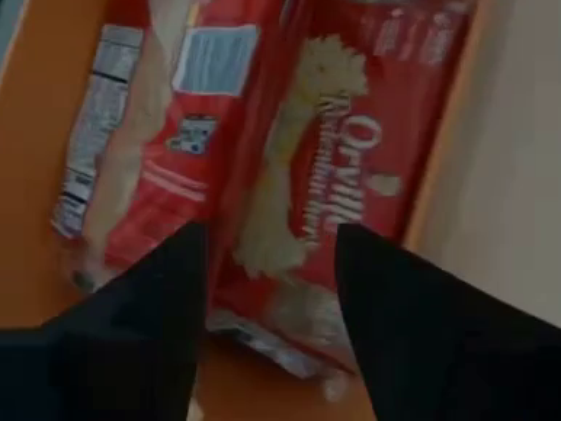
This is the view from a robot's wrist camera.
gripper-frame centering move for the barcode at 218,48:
Left by 0.7 in, then up by 1.3 in.
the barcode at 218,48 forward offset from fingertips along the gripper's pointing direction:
3.9 in.
